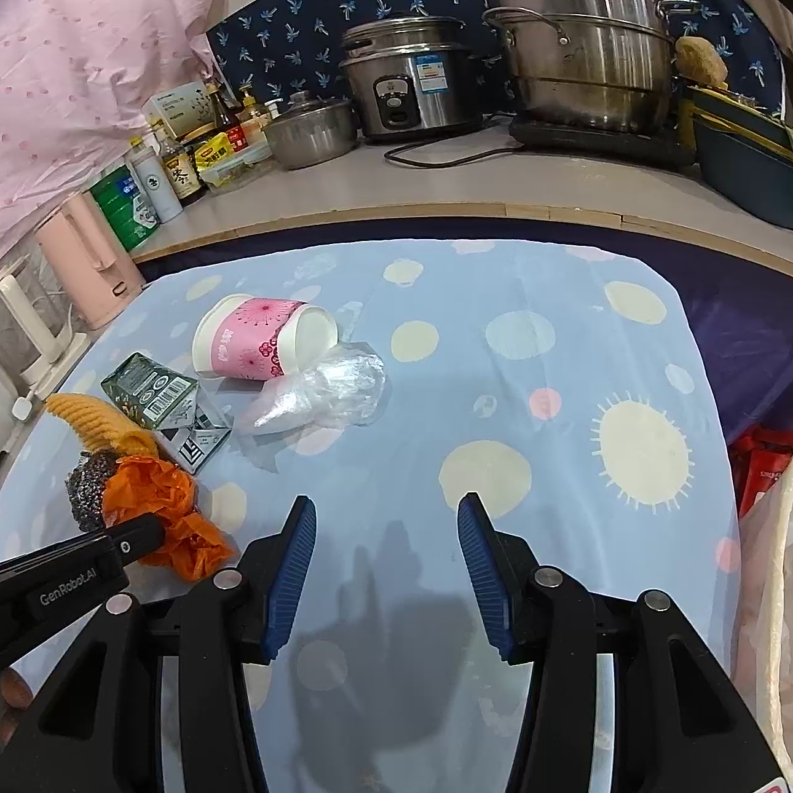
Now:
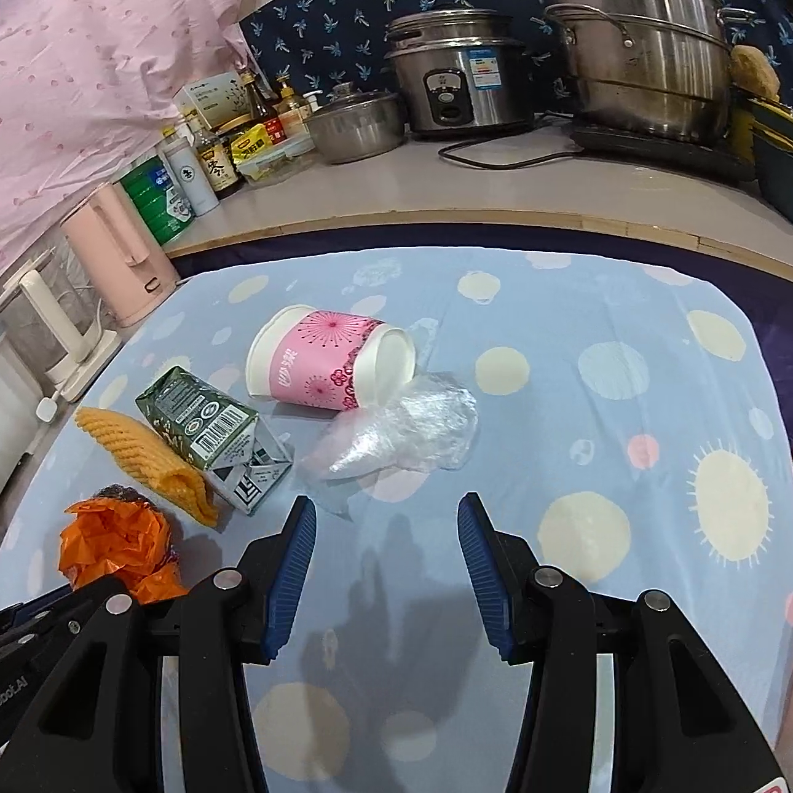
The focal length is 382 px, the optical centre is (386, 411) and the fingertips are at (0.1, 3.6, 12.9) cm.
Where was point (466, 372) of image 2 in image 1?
[382, 343]
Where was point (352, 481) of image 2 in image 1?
[278, 439]
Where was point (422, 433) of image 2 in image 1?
[335, 392]
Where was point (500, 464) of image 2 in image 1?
[406, 418]
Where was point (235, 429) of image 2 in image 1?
[179, 395]
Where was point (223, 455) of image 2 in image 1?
[169, 417]
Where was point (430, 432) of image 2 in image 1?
[342, 391]
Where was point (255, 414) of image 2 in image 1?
[196, 383]
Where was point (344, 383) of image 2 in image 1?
[270, 354]
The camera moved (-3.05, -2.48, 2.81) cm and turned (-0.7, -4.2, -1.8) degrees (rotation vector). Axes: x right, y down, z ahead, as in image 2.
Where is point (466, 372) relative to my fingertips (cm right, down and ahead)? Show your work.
Same point in image 1: (382, 343)
Lens distortion: small
Without the rotation = (382, 343) rotated by (0.7, 4.2, 1.8) degrees = (412, 338)
Parallax in x = 412 - 466 = -54 px
Pixels from centre = 412 - 386 = 26 px
Depth = (focal length * move right - pixels from centre * move ahead) / parallax = (382 * (-3.05) - 26 * 2.81) / (-54) = (-1165.1 - 73.06) / (-54) = -1238.16 / (-54) = 22.9 cm
Right of the camera = (x - centre x) * depth / focal length = (466 - 386) * 22.9 / 382 = 4.8 cm
Down from the camera = (y - centre y) * depth / focal length = (372 - 411) * 22.9 / 382 = -2.3 cm
Offset = (right, down, depth) - fingertips = (4.8, -2.3, 22.9) - (0.1, 3.6, 12.9) = (4.7, -5.9, 10.0) cm
Between the fingers? no
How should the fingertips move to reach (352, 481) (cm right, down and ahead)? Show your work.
Same point in image 1: (278, 439)
Lens distortion: small
Without the rotation = (278, 439) rotated by (0.7, 4.2, 1.8) degrees = (307, 431)
Parallax in y = 431 - 481 = -50 px
Pixels from centre = 431 - 411 = 20 px
Depth = (focal length * move down - pixels from centre * move ahead) / parallax = (382 * (-2.48) - 20 * 2.81) / (-50) = (-947.36 - 56.2) / (-50) = -1003.56 / (-50) = 20.1 cm
Right of the camera = (x - centre x) * depth / focal length = (352 - 386) * 20.1 / 382 = -1.8 cm
Down from the camera = (y - centre y) * depth / focal length = (481 - 411) * 20.1 / 382 = 3.7 cm
Offset = (right, down, depth) - fingertips = (-1.8, 3.7, 20.1) - (0.1, 3.6, 12.9) = (-1.9, 0.1, 7.2) cm
Between the fingers? no
